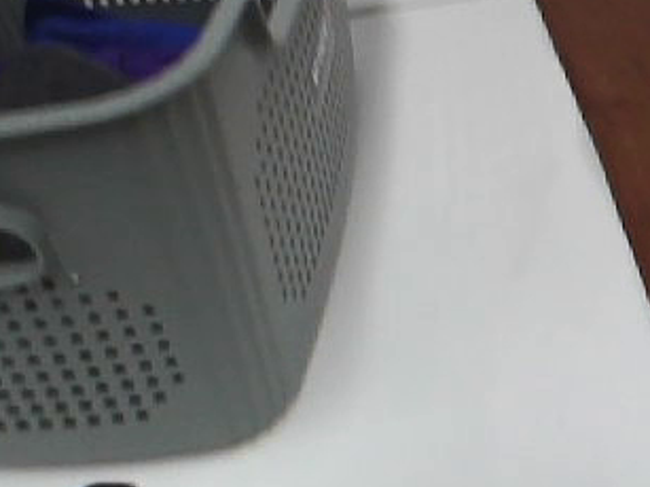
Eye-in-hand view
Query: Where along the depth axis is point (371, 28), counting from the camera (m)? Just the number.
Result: 0.72
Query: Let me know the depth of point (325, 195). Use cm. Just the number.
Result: 53
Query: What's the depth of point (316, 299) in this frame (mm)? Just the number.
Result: 518
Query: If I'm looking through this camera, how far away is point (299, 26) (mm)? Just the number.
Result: 476
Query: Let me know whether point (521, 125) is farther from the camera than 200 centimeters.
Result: nope
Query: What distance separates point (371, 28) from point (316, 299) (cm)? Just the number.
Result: 27
